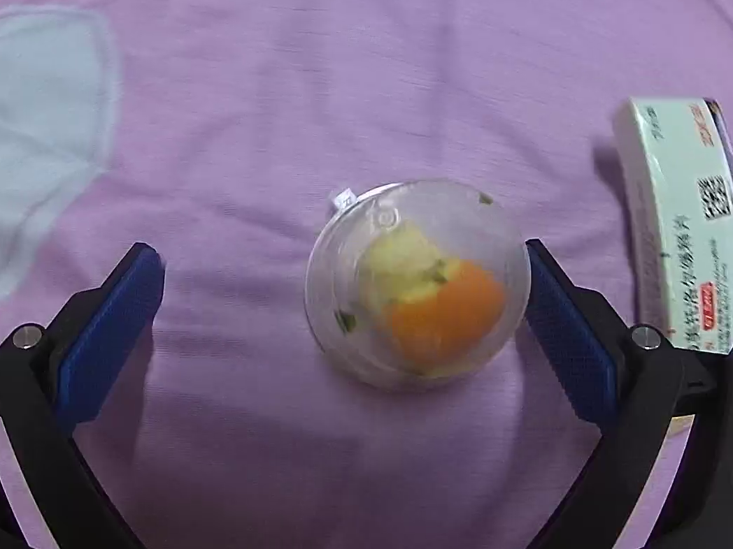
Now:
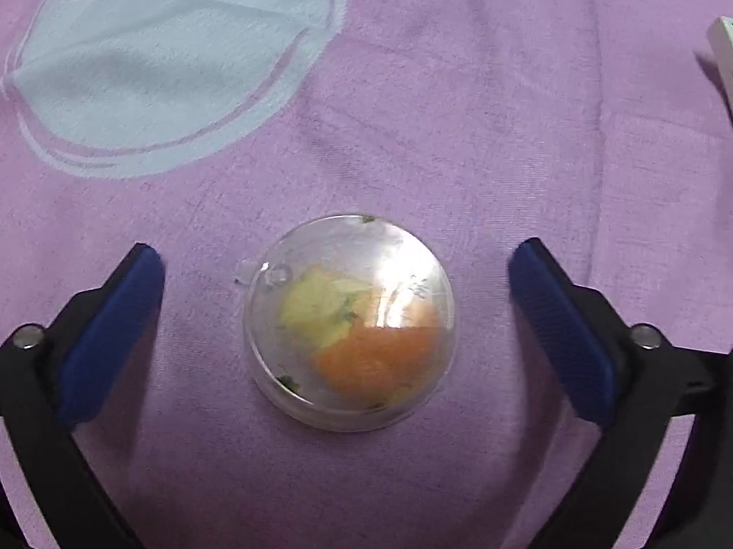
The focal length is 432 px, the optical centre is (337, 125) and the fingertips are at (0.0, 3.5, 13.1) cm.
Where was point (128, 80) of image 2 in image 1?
out of view
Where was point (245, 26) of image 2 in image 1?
[19, 164]
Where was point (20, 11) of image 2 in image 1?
out of view
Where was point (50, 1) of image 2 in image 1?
out of view
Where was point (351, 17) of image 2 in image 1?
[115, 148]
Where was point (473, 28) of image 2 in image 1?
[251, 158]
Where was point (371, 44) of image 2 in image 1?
[128, 186]
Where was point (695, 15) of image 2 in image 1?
[604, 73]
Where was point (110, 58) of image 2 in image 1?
out of view
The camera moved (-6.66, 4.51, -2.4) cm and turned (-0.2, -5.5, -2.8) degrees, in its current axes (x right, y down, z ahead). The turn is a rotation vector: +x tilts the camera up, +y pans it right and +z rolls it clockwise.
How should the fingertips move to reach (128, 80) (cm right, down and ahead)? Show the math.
Match in image 1: out of view, so can't triangulate
Depth ≈ 14.5 cm
Right of the camera ≈ -7.7 cm
Down from the camera ≈ -1.7 cm
From the fingertips = (right, down, depth) - fingertips = (-7.7, -1.7, 14.5) - (0.0, 3.5, 13.1) = (-7.7, -5.2, 1.4) cm
Would the fingertips close on that exact spot? no
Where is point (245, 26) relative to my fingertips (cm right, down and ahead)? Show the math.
Match in image 1: (19, 164)
Lens distortion: too large to triangulate
Depth ≈ 15.6 cm
Right of the camera ≈ -3.5 cm
Down from the camera ≈ -3.7 cm
From the fingertips = (right, down, depth) - fingertips = (-3.5, -3.7, 15.6) - (0.0, 3.5, 13.1) = (-3.5, -7.2, 2.5) cm
Would the fingertips close on that exact spot? no
